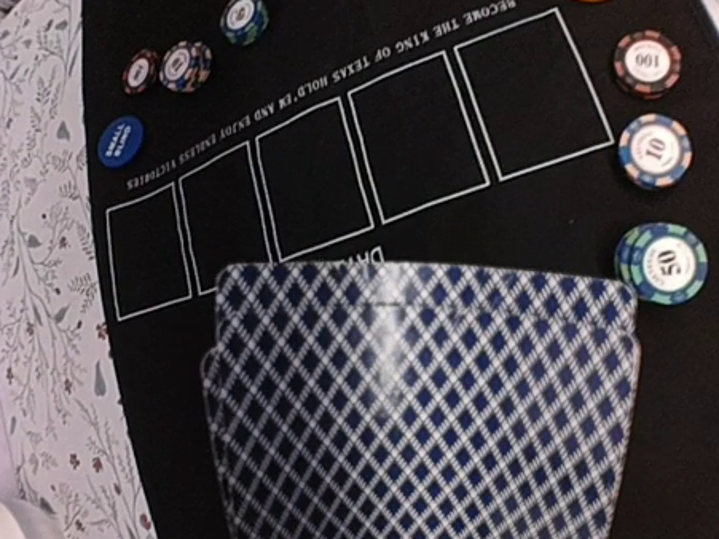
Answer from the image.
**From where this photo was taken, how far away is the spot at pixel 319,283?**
7.1 centimeters.

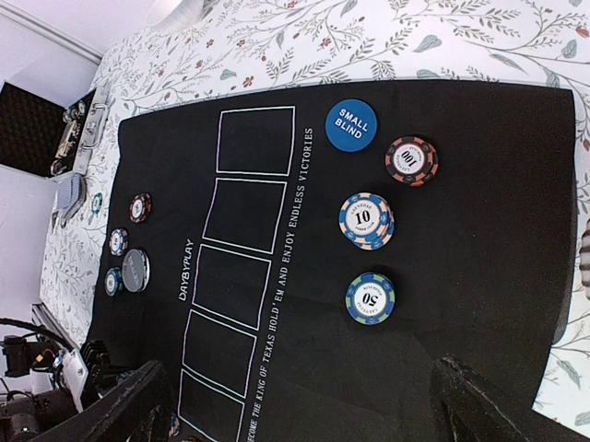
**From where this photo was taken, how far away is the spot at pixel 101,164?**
52.2 centimeters.

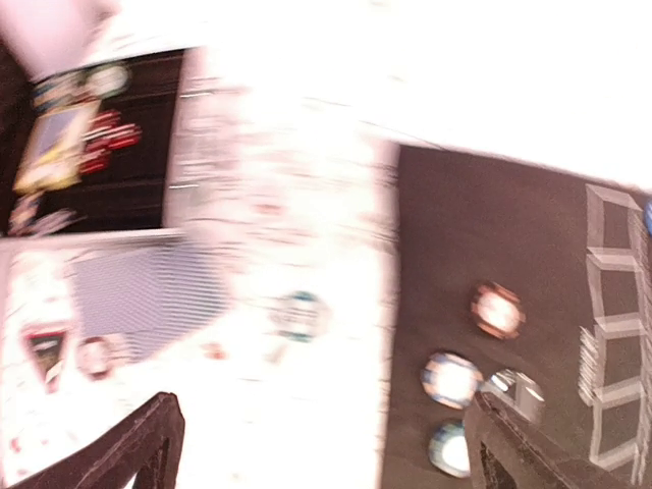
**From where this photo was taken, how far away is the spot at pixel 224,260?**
27.5 centimeters.

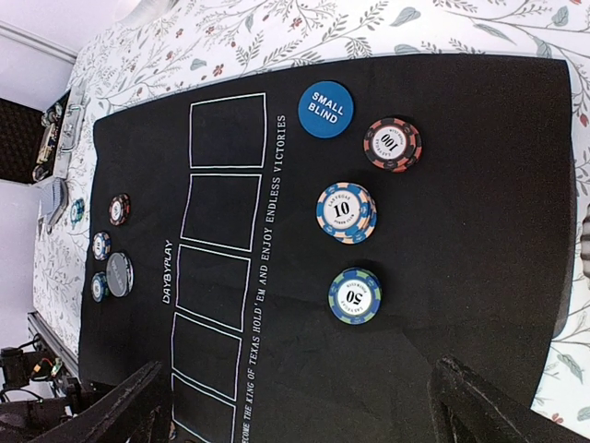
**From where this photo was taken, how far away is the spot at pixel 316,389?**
23.7 centimeters.

